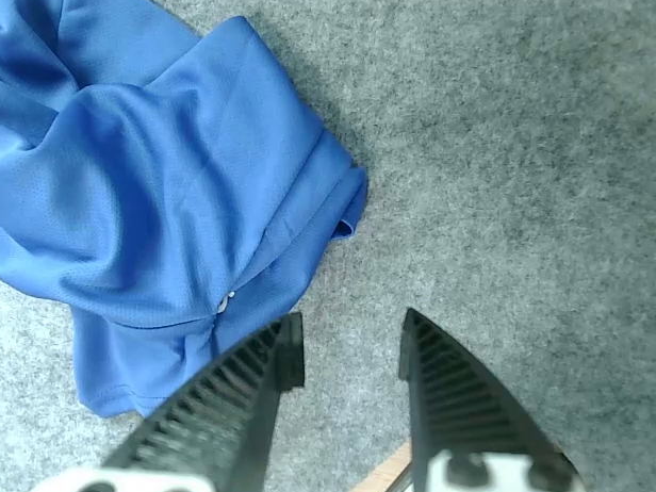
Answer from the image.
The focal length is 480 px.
From the camera, how far is point 207,111 in inches? Roughly is fine.
8
I'm trying to tell which is farther from the camera, point 195,393 or point 217,290.
point 217,290
In this photo, does point 366,479 lie less than 14 inches from the point the shot was taken from? Yes or no?
Yes
